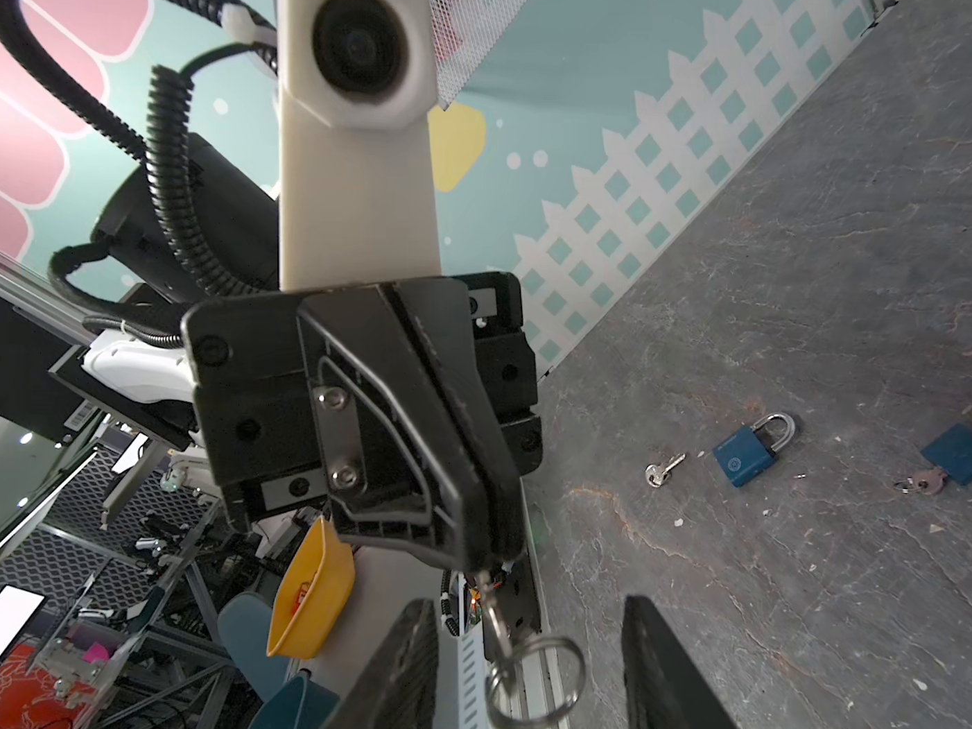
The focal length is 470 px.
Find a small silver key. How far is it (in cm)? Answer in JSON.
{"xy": [654, 474], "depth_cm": 43.2}
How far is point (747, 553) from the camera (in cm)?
33.0
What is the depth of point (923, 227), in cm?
36.6
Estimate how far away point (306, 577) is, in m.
0.860
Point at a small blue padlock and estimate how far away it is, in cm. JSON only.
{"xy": [747, 457], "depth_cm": 35.7}
